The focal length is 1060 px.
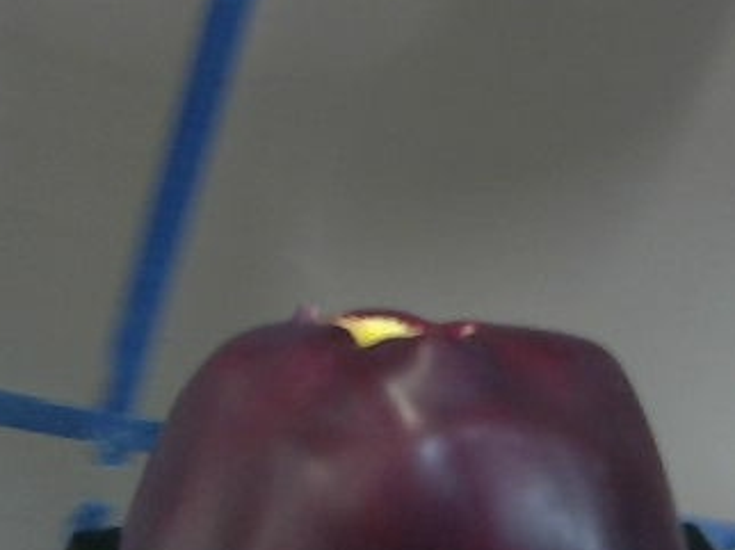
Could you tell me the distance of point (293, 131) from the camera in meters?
0.248

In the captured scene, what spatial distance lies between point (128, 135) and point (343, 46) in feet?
0.177

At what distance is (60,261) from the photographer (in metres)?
0.251

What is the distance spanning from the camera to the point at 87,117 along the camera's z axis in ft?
0.780

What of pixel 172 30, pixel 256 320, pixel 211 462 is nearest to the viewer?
pixel 211 462

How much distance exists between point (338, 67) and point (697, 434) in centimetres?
14.7

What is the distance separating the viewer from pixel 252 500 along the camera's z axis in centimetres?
14.2

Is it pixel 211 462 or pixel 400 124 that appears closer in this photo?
pixel 211 462

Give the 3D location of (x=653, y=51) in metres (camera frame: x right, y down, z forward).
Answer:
(0.068, -0.054, 0.255)

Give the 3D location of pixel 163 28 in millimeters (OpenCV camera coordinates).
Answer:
(-46, -55, 232)

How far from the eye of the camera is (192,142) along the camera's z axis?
0.245 m

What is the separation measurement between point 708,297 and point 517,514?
162mm

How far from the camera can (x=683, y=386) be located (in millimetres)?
297

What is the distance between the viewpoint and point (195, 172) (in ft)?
0.814

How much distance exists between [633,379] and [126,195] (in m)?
0.144

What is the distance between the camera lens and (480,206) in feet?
0.867

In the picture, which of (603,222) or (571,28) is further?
(603,222)

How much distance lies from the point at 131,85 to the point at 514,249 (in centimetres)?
10.4

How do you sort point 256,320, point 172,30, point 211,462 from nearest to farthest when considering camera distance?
1. point 211,462
2. point 172,30
3. point 256,320

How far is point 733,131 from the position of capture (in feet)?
0.876

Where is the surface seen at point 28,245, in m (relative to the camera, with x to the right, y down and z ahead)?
(-0.081, -0.007, 0.248)

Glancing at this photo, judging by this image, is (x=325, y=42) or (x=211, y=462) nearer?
(x=211, y=462)

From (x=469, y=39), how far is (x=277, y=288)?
7.7 centimetres
